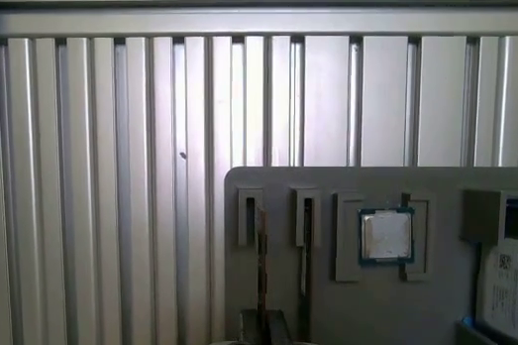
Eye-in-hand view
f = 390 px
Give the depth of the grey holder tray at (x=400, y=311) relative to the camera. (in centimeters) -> 26.8 centimeters
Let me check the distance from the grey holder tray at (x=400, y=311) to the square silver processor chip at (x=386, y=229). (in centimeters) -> 6.2 centimeters
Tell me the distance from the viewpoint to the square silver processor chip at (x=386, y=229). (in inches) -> 9.9 inches
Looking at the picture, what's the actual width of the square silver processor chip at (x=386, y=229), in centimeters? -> 3.3 centimeters
